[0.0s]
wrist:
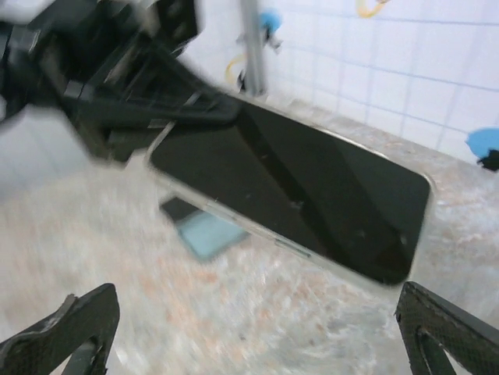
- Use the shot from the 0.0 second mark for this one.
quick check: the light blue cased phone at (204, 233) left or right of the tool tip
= left
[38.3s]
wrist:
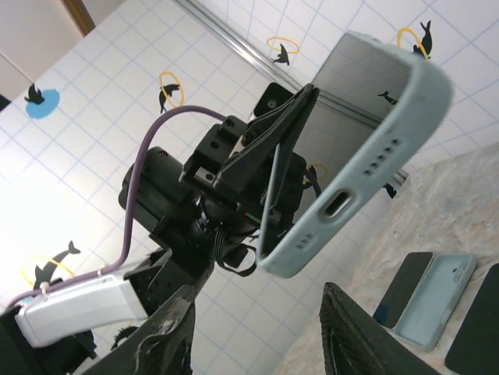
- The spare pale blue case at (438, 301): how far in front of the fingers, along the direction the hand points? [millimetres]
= 244
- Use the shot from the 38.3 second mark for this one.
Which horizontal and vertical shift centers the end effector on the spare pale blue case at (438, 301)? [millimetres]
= right 256, then down 256
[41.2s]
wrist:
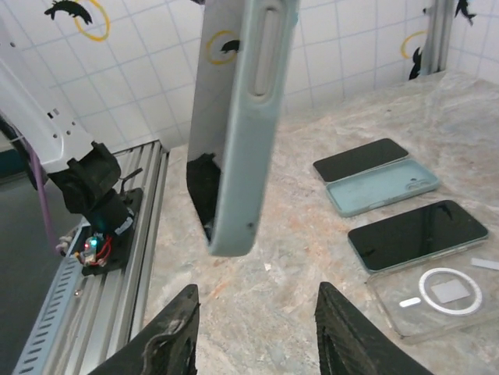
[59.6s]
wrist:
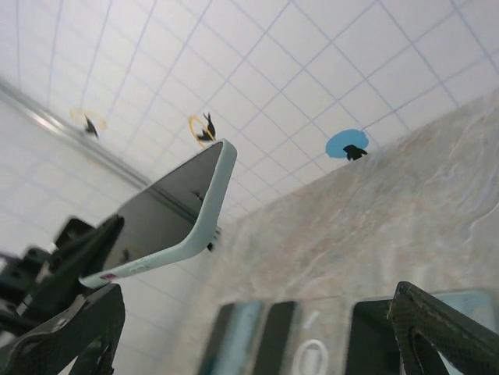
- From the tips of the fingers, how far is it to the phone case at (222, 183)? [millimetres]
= 74
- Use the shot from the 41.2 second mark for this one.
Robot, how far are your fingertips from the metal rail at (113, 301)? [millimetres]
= 385
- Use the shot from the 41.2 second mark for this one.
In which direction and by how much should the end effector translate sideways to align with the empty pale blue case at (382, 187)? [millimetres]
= right 185
